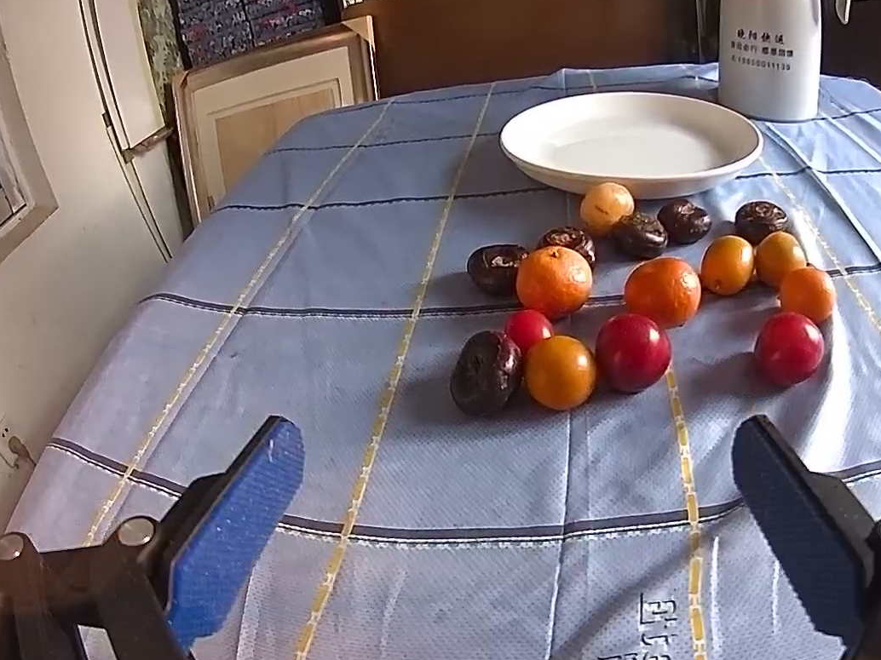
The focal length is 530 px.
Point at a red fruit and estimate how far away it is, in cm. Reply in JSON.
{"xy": [630, 347], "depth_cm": 26.0}
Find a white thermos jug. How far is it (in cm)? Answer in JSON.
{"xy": [772, 2], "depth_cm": 51.3}
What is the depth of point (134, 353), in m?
0.328
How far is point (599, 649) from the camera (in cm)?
15.6
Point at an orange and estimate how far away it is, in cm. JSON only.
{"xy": [663, 289], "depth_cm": 29.2}
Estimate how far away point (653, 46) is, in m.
1.293
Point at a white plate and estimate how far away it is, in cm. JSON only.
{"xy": [659, 144], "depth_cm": 53.2}
